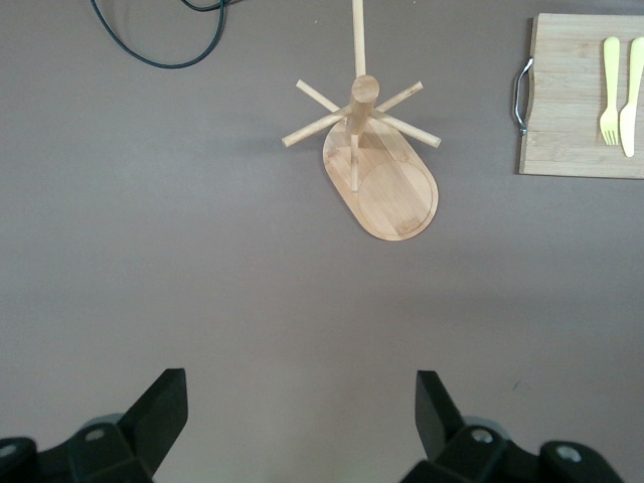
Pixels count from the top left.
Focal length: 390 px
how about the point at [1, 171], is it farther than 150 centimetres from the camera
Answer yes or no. No.
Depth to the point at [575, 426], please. 67.2 centimetres.
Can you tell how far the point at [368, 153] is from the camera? 62.1 centimetres.
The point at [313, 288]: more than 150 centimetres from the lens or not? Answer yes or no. No.
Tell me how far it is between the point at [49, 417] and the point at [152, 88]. 60.7 centimetres.
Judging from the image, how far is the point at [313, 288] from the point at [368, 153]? 23.9 centimetres.
